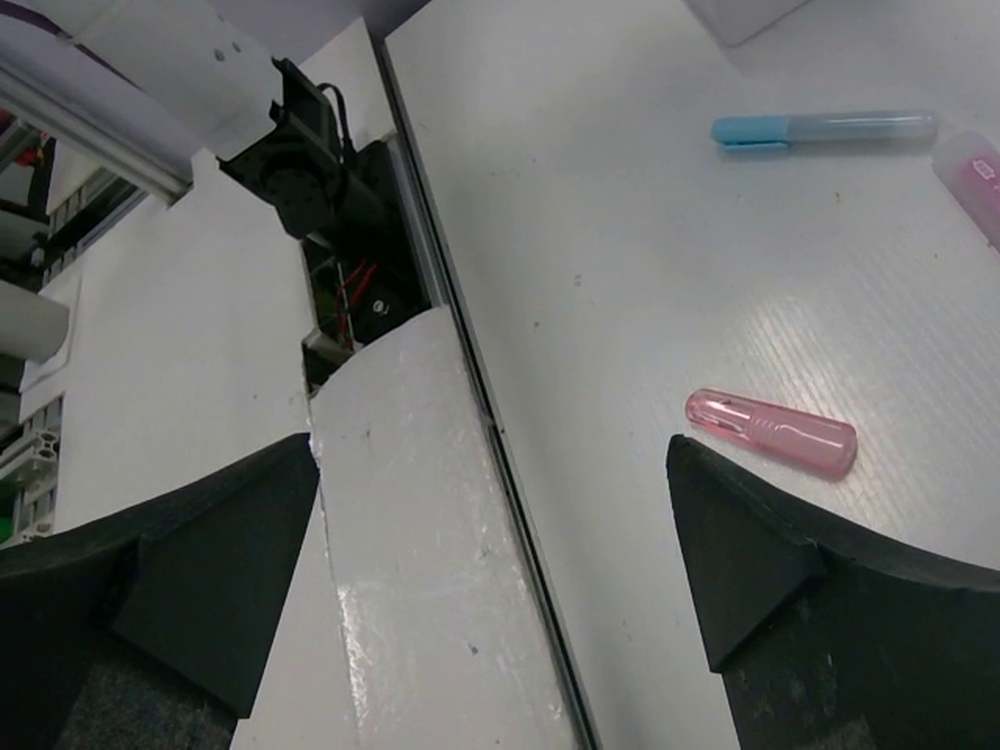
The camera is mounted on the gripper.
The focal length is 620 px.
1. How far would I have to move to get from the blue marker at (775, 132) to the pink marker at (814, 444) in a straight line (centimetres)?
18.7 cm.
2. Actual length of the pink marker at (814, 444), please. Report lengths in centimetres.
8.7 cm.
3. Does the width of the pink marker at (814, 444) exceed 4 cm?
No.
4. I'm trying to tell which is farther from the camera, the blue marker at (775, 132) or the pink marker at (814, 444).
The blue marker.
